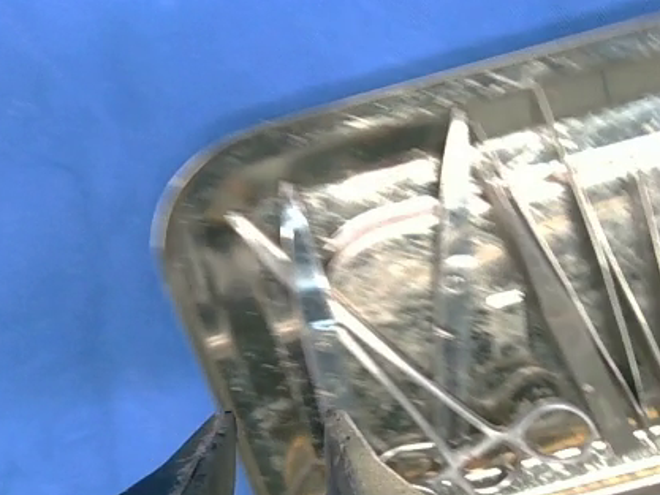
(1) teleop check: sideways distance from claw to the tray at [214, 269]? (Unit: m)
Solution: left: 0.021
(2) how far do I still have to push forward to be even with the tray at [214, 269]
(Unit: m) Just the number.
Solution: 0.048
